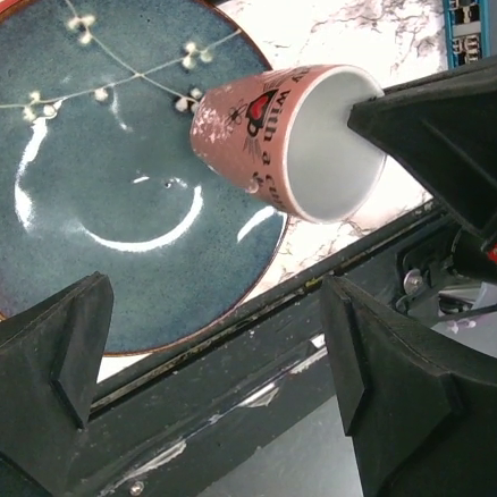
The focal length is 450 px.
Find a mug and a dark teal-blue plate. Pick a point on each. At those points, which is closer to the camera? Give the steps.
Mug: pixel (270, 131), depth ≈ 17.7 cm
Dark teal-blue plate: pixel (66, 174), depth ≈ 24.8 cm
Compare the depths: 17.7 < 24.8
Answer: mug
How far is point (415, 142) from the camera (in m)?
0.190
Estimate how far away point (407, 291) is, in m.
0.481
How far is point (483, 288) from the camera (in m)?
0.534
